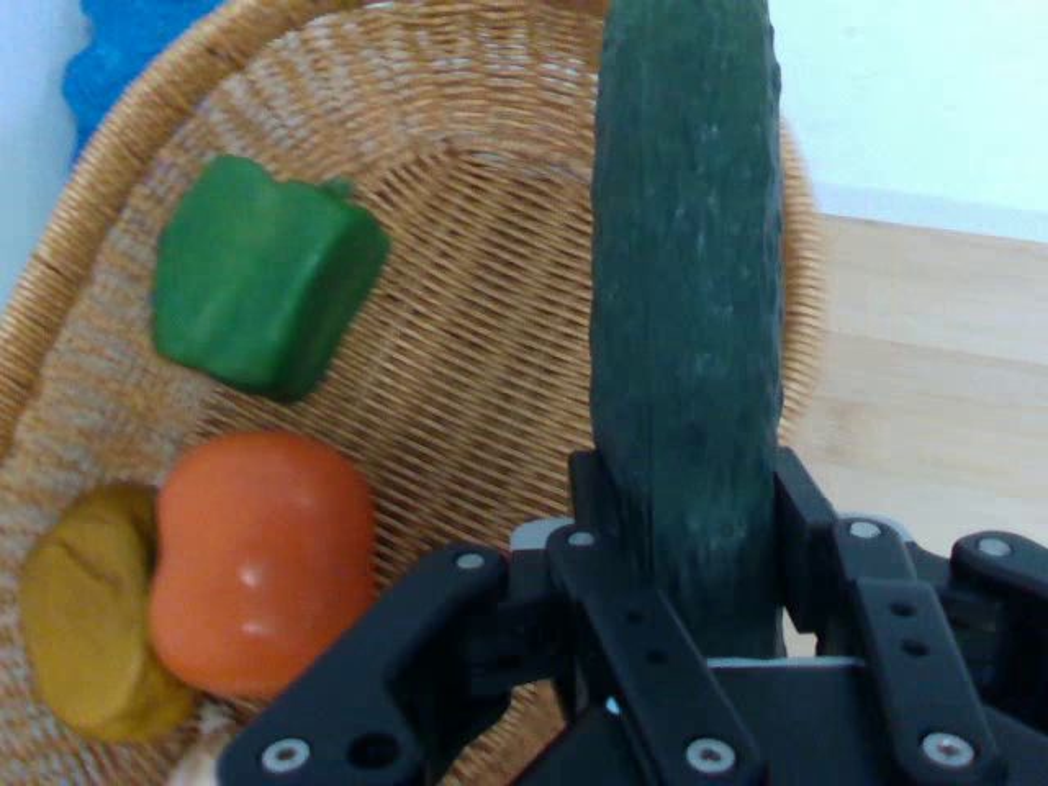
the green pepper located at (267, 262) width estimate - 2.8 inches.
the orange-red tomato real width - 2.5 inches.
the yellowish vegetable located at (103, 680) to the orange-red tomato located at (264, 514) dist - 3.3 inches.
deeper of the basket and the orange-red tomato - The basket.
